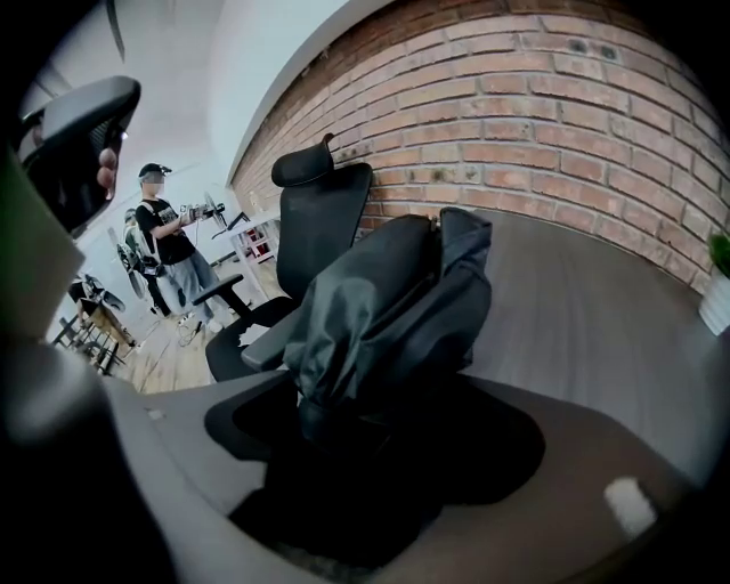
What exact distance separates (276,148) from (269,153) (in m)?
0.153

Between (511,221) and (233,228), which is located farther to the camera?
(233,228)

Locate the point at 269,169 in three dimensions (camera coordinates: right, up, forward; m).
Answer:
(-0.777, 0.940, 1.096)

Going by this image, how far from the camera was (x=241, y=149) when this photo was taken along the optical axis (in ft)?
3.660

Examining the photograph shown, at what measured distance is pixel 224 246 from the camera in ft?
9.059

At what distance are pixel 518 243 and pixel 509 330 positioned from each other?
202mm

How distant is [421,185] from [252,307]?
5.612 ft

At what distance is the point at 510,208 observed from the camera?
33.2 cm

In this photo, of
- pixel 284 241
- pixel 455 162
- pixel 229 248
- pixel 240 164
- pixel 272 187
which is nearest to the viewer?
pixel 455 162

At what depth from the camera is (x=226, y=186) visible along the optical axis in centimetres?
234.6

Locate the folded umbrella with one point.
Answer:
(395, 285)

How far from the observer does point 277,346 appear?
278 millimetres

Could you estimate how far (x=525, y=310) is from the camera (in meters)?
0.154

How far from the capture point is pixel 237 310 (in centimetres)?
64.1

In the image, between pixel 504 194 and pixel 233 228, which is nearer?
pixel 504 194

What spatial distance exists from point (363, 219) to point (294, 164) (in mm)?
358

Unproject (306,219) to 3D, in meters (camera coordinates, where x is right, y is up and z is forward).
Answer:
(-0.253, 0.280, 0.658)

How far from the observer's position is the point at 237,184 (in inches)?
80.93
